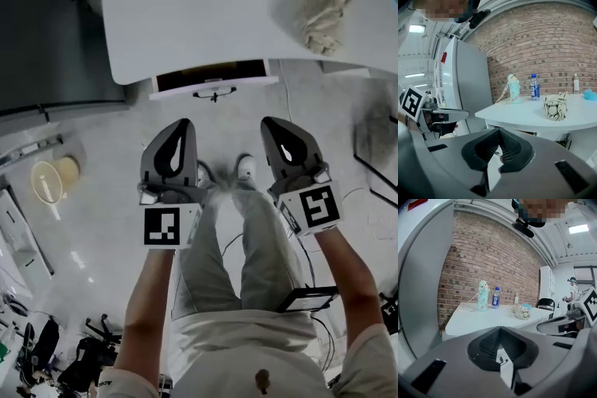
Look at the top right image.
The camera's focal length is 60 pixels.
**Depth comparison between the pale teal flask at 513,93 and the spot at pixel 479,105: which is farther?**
The spot at pixel 479,105.

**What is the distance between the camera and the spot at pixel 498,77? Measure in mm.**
855 mm.

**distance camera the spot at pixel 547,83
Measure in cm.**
53.8 cm.

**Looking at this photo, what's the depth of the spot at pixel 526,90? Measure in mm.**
693 mm.

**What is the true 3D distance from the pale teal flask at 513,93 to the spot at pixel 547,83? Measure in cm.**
49.9 cm.

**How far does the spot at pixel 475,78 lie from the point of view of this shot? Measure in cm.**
65.0 cm.

